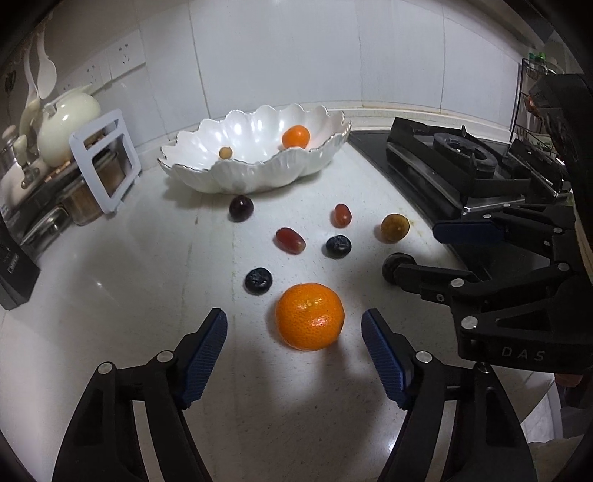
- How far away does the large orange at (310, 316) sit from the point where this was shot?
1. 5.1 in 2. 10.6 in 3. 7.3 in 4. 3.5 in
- 1
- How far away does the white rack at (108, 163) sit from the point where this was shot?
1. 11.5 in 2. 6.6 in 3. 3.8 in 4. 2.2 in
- 1
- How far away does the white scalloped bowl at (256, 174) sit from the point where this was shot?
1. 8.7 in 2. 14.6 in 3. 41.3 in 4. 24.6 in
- 1
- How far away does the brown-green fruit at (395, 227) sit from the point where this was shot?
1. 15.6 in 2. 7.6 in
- 2
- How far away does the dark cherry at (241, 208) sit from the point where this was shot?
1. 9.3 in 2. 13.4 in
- 1
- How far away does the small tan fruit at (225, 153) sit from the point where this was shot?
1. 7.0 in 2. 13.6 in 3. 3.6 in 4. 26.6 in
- 2
